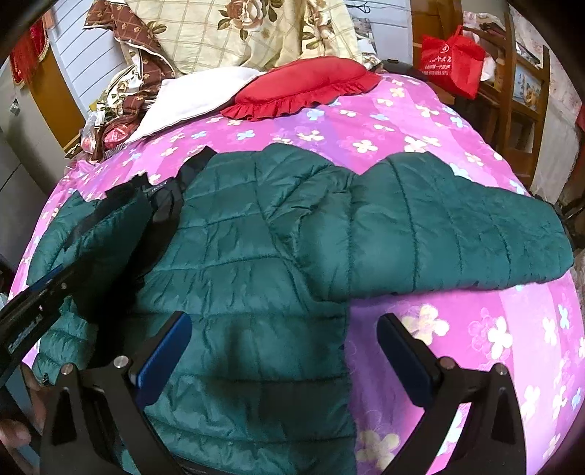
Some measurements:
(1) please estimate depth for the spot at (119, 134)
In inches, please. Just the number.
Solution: 24.5
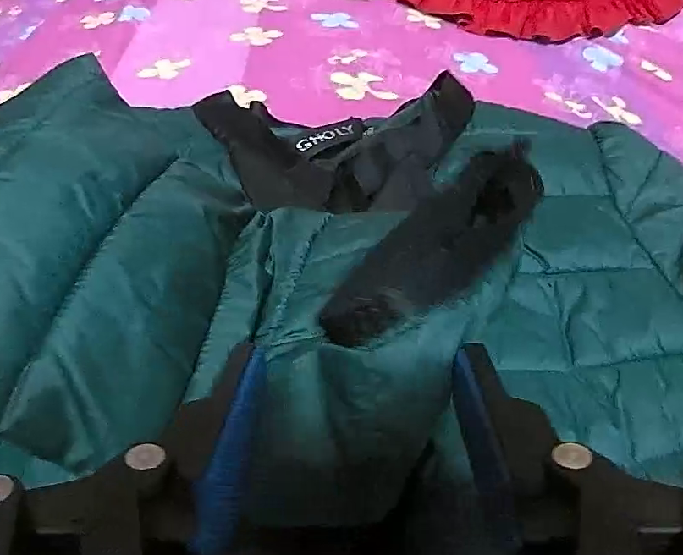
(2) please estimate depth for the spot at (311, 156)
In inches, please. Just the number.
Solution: 11.2
